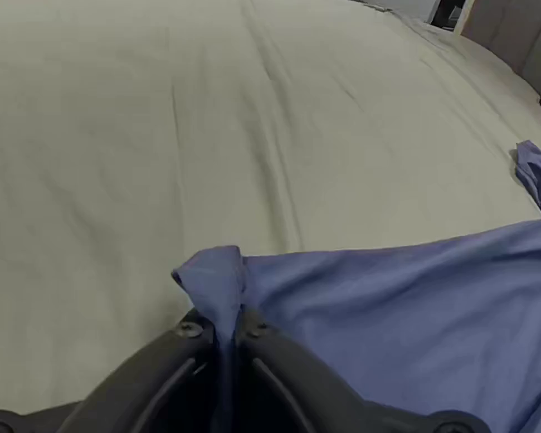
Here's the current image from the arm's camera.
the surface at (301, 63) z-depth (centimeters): 36.1
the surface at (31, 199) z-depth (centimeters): 15.6
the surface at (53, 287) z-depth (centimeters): 13.2
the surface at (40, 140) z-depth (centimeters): 18.5
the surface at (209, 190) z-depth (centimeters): 19.8
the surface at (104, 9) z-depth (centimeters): 36.9
